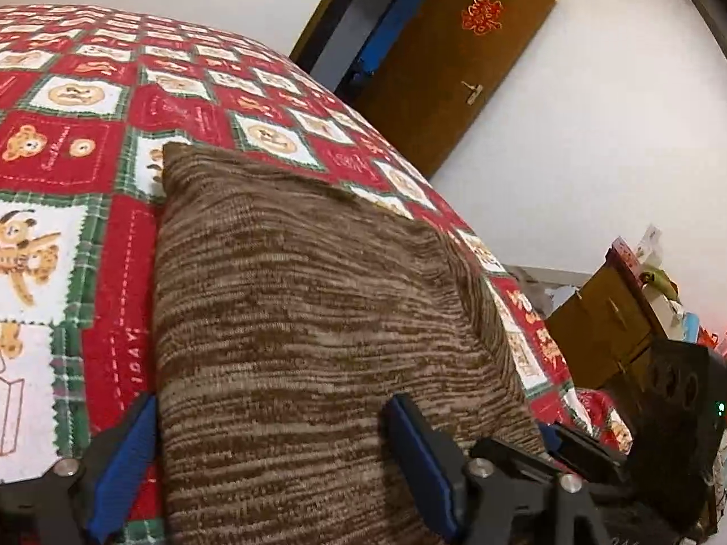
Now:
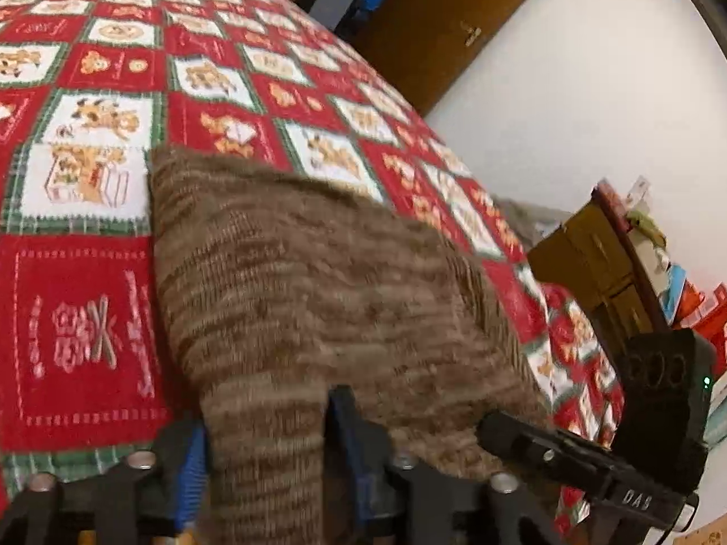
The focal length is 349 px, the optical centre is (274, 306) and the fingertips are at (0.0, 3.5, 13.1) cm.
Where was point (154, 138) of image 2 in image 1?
[75, 287]
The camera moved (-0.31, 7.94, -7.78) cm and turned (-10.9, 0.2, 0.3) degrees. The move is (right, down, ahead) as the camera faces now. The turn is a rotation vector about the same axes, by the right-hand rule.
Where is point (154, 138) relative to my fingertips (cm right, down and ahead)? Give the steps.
Match in image 1: (75, 287)
Lens distortion: large, but it has little effect on this depth
With the camera's turn undone = (75, 287) rotated by (10.9, -0.2, -0.3) degrees = (67, 220)
Disparity in x = 67 − 154 = -87 px
Pixels from centre = 67 − 274 = -207 px
Depth = (focal length × move right − pixels from centre × move ahead) ÷ disparity = (349 × (-0.31) − (-207) × (-7.78)) ÷ (-87) = (-108.19 − 1610.46) ÷ (-87) = -1718.65 ÷ (-87) = 19.8 cm
Right of the camera ≈ -7.8 cm
Down from the camera ≈ -10.9 cm
From the fingertips = (right, down, depth) − fingertips = (-7.8, -10.9, 19.8) − (0.0, 3.5, 13.1) = (-7.8, -14.4, 6.7) cm
If I closed now, would that point be between the fingertips? no
